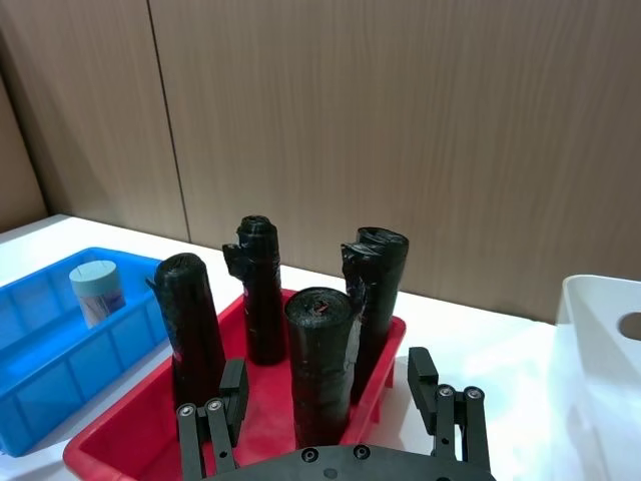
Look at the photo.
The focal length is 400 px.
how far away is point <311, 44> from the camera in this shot 48.7 centimeters.
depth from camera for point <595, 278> 35.7 centimeters.
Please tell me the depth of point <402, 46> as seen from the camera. 44.1 centimeters.
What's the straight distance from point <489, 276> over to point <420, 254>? 9.0 centimeters.
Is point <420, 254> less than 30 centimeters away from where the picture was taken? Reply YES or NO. NO.
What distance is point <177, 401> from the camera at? 32.8 centimeters.
